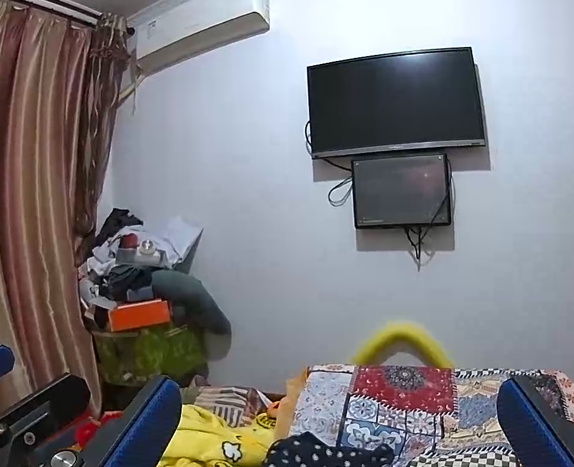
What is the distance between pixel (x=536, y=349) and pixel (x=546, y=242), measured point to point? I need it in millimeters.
approx 443 millimeters
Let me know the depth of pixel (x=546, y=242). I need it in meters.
Roughly 1.210 meters from the viewpoint.
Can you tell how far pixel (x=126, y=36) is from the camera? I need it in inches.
Roughly 77.6 inches from the viewpoint.
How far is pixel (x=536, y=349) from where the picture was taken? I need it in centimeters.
Approximately 122.5 centimeters.
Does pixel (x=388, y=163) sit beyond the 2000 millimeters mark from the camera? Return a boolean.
False
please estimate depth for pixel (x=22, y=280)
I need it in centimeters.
About 139.8 centimeters.
